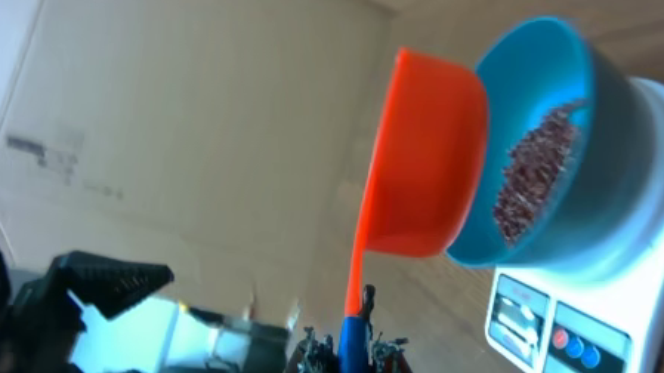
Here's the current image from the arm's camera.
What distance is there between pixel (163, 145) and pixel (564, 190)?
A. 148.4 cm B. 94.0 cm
B
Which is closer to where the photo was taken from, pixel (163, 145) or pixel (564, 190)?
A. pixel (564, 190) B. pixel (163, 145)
A
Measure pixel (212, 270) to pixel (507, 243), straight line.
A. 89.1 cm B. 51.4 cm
A
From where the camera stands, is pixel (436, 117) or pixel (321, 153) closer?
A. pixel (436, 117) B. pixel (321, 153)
A
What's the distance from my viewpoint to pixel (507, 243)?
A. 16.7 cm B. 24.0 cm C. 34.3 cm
C
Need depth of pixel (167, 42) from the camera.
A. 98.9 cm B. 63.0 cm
A
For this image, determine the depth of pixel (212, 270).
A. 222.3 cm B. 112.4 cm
B
